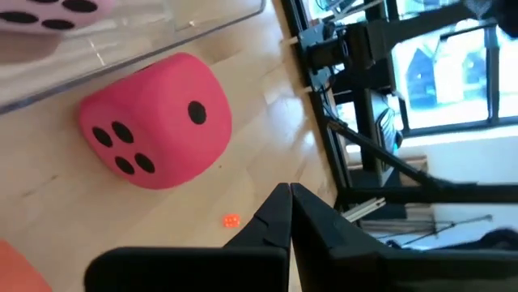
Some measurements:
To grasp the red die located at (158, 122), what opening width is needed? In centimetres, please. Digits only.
11
